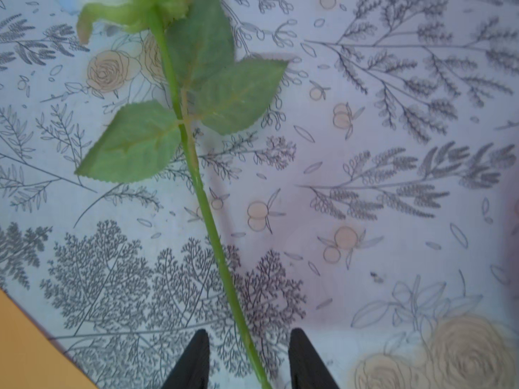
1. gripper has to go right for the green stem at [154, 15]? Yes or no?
No.
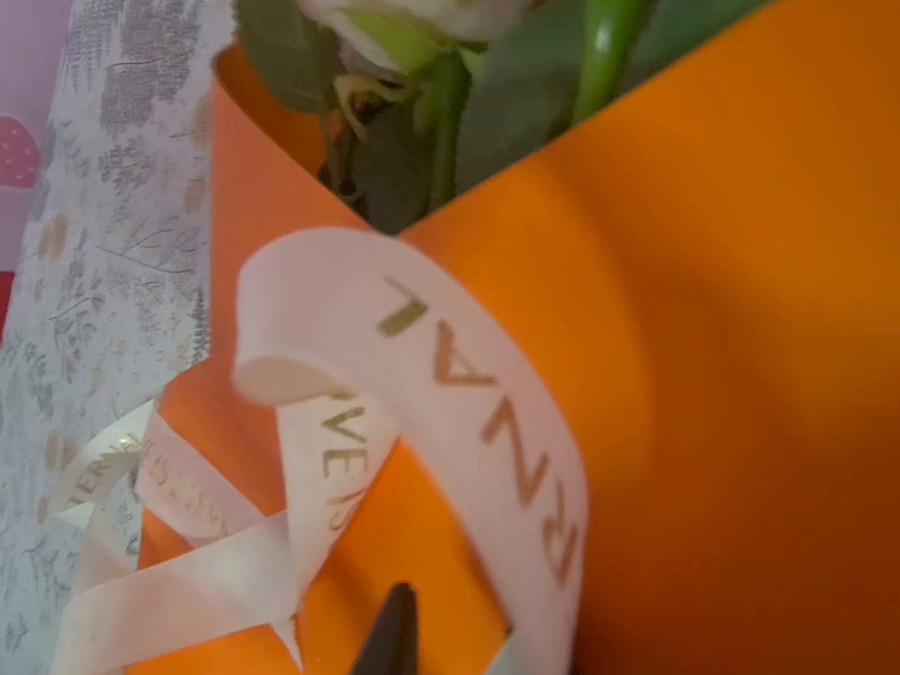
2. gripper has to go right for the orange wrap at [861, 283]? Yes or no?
Yes.
